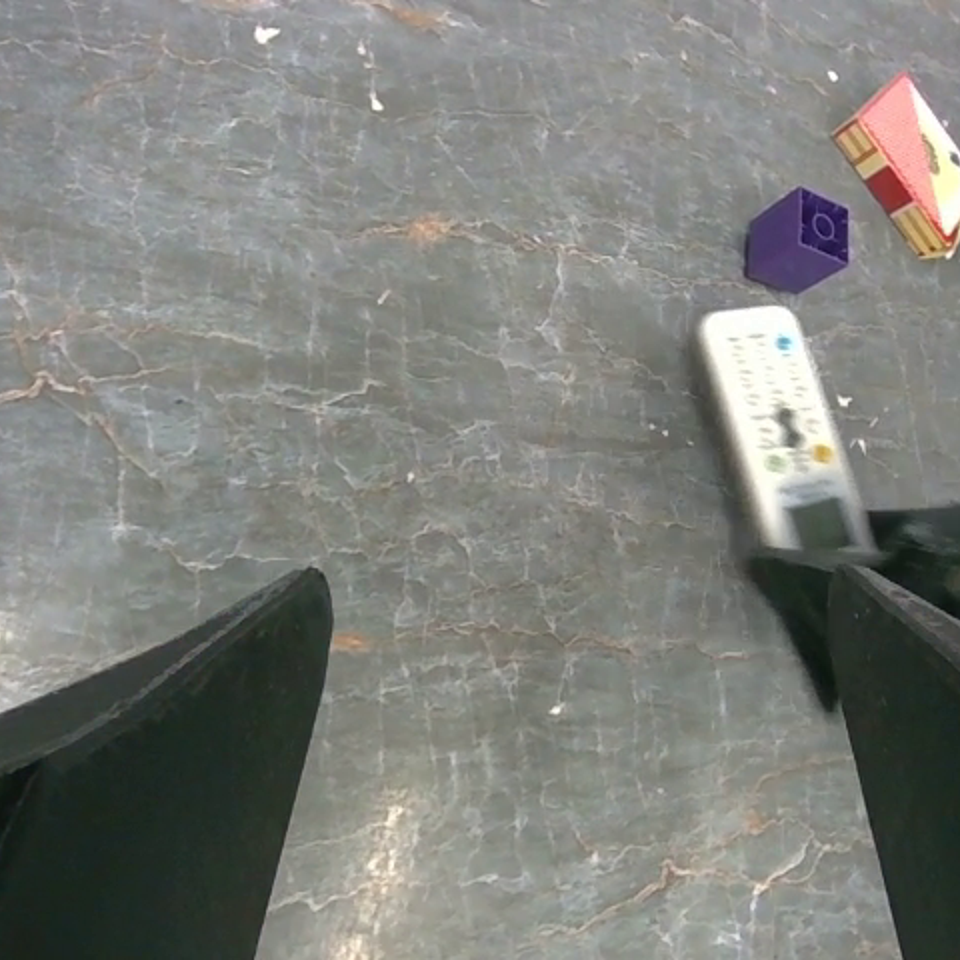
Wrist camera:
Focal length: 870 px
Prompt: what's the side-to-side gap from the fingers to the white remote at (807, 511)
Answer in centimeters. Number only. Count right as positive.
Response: 10

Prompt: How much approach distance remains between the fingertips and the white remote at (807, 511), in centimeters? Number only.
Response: 14

